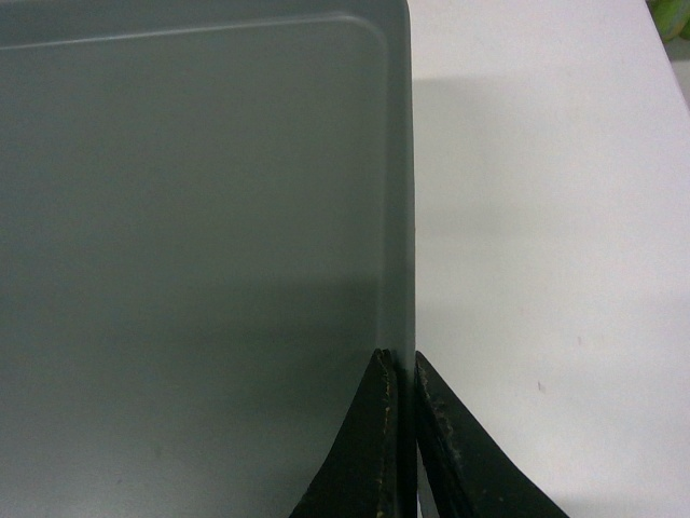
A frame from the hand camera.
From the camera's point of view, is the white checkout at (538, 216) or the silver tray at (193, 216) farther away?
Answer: The white checkout
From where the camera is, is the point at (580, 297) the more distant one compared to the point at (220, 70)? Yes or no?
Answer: Yes
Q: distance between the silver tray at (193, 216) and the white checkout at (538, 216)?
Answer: Roughly 6.3 inches
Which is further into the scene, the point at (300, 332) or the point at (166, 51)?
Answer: The point at (166, 51)
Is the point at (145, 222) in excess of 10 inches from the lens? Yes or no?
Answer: No
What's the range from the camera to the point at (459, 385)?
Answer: Roughly 7.2 inches
